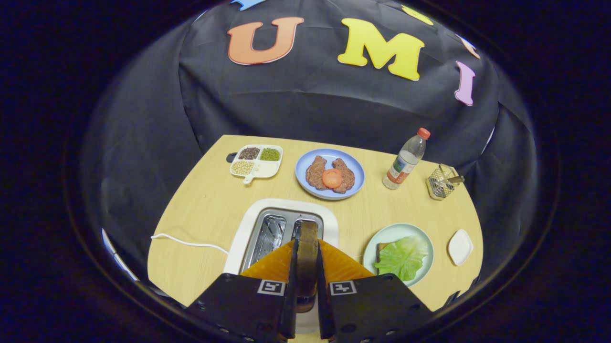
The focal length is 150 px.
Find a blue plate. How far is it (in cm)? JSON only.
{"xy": [330, 154], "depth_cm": 51.5}
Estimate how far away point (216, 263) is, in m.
0.227
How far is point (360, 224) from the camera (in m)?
0.347
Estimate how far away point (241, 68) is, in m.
0.425
